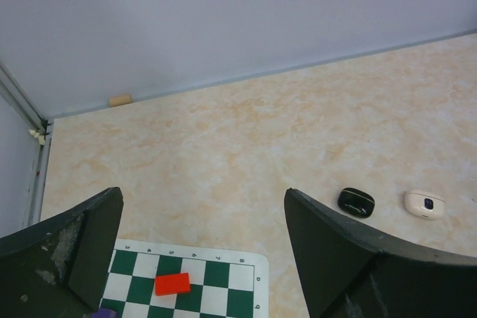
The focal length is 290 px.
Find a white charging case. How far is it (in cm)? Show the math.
Location: (428, 209)
Endpoints: (421, 216), (427, 192)
Size in the image = √((427 − 421)² + (216 − 192)²) = 25 px
True size ≈ 4.1 cm
Depth = focal length × true size / size in the image = 290 × 4.1 / 25 = 47.6 cm
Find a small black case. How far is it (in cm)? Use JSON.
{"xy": [356, 203], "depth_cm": 45.5}
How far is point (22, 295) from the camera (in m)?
0.069
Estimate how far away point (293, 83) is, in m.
0.664
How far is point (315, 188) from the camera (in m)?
0.502
